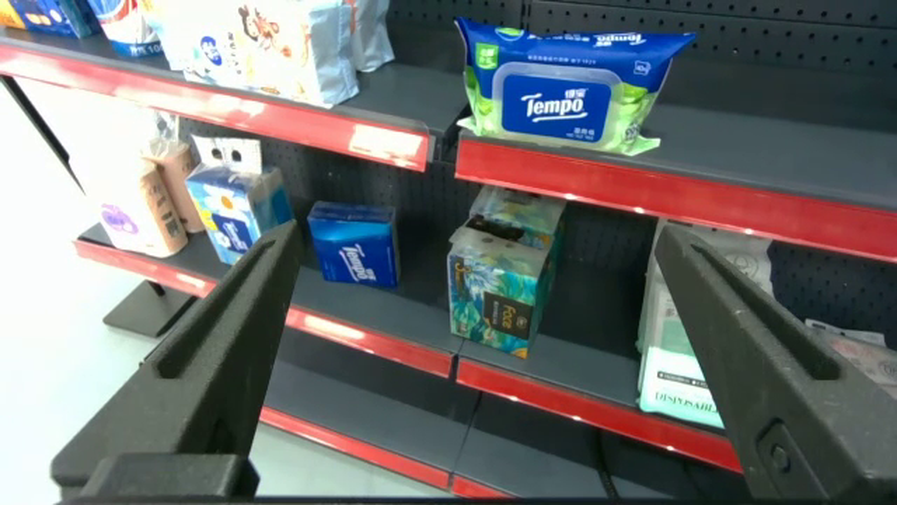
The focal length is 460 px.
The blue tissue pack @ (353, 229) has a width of one hundred forty-eight millimetres.
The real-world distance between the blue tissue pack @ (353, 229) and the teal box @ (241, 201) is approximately one hundred ninety-nine millimetres.
